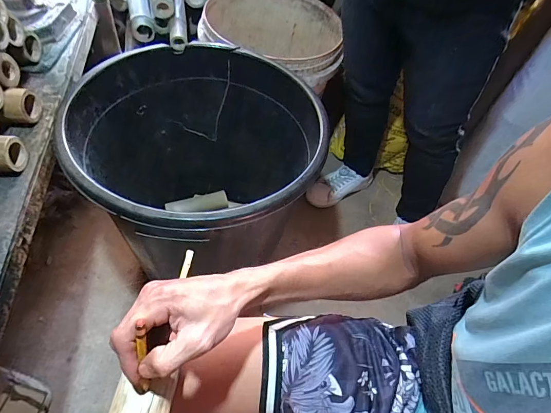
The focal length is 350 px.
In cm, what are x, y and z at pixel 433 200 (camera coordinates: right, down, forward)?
(44.2, -1.8, 98.8)

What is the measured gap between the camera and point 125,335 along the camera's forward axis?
292mm

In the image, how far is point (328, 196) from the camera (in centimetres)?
119.4

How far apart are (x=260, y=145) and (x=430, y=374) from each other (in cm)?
70.7

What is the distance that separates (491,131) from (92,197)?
3.527 ft

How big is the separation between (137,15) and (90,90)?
453 mm

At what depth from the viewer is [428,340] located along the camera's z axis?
16.38 inches

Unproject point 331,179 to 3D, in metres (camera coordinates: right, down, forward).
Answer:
(0.193, -0.095, 1.222)

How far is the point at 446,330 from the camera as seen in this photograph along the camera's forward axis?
16.37 inches

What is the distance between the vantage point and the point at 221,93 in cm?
87.4

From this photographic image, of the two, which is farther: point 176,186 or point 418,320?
point 176,186

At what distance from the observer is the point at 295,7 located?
1.069 m

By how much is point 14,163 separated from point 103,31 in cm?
56.4

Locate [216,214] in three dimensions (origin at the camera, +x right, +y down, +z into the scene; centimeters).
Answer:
(-8.9, 1.3, 53.2)

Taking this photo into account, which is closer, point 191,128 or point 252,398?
point 252,398

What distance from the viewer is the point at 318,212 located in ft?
3.930

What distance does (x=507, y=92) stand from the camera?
101.3 cm

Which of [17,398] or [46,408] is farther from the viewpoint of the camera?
[46,408]

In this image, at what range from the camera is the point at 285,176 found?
1.037 meters

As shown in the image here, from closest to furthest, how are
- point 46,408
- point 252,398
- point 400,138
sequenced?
point 252,398, point 46,408, point 400,138

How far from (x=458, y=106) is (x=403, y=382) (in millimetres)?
587

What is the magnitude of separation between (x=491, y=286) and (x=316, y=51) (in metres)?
1.011

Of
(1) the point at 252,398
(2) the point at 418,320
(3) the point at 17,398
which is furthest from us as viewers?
(3) the point at 17,398
